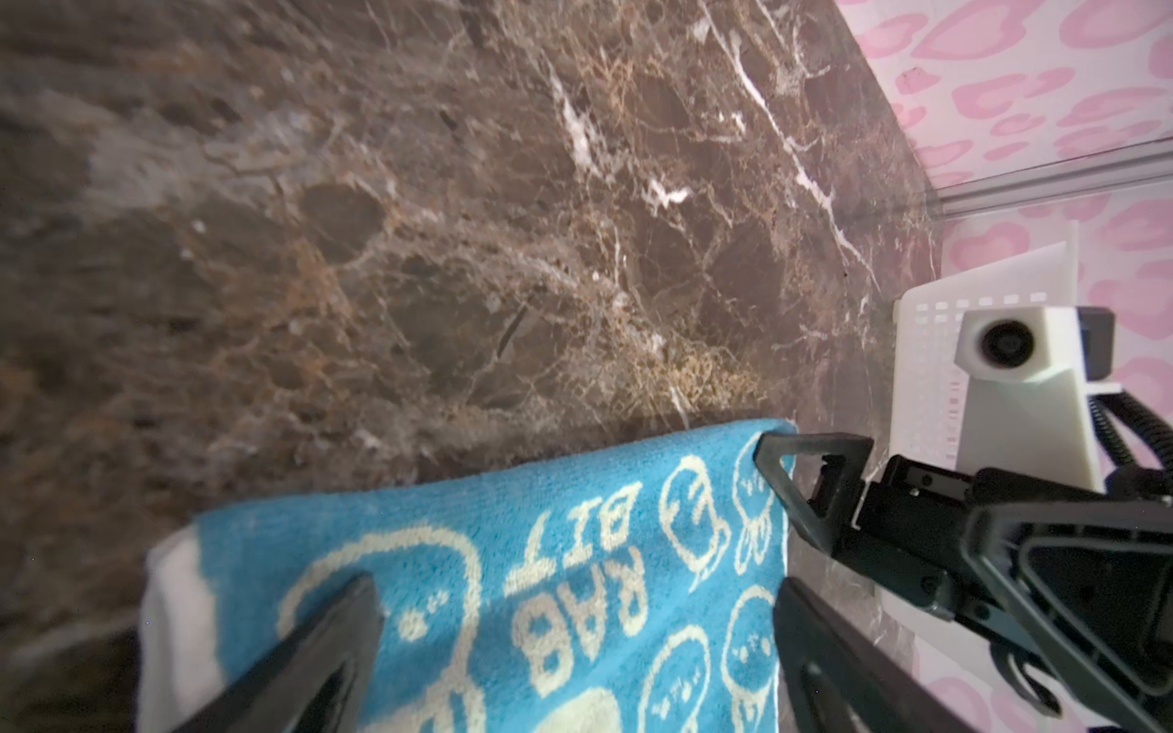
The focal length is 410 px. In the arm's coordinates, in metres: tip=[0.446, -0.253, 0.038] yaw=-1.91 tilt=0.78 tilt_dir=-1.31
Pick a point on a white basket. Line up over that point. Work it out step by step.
White basket: at (1036, 278)
Spot straight below the gripper: (503, 556)
Gap right in the image: about 0.379 m
Gap up in the image: about 0.099 m
Image right, in the arm's axes = (cos(yaw), sin(yaw)) = (cos(-1.91), sin(-1.91)) = (-0.333, -0.943)
Image up, in the arm's axes = (-sin(yaw), cos(yaw)) = (0.943, -0.333)
Move = gap right * image right + gap up * image up = 0.379 * (-0.333, -0.943) + 0.099 * (0.943, -0.333) = (-0.033, -0.390) m
New position = tip + move = (0.446, -0.253) + (-0.033, -0.390) = (0.413, -0.643) m
Distance to move = sqrt((-0.033)^2 + (-0.390)^2) = 0.391 m
Already lined up (within 0.02 m)? 0.391 >= 0.02, so no
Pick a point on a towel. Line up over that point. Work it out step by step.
Towel: at (576, 581)
Spot straight below the gripper: (503, 556)
Gap right in the image: about 0.026 m
Gap up in the image: about -0.016 m
Image right, in the arm's axes = (cos(yaw), sin(yaw)) = (cos(-1.91), sin(-1.91)) = (-0.333, -0.943)
Image up, in the arm's axes = (-sin(yaw), cos(yaw)) = (0.943, -0.333)
Move = gap right * image right + gap up * image up = 0.026 * (-0.333, -0.943) + (-0.016) * (0.943, -0.333) = (-0.024, -0.019) m
New position = tip + move = (0.446, -0.253) + (-0.024, -0.019) = (0.422, -0.272) m
Distance to move = sqrt((-0.024)^2 + (-0.019)^2) = 0.031 m
Already lined up (within 0.02 m)? 0.031 >= 0.02, so no
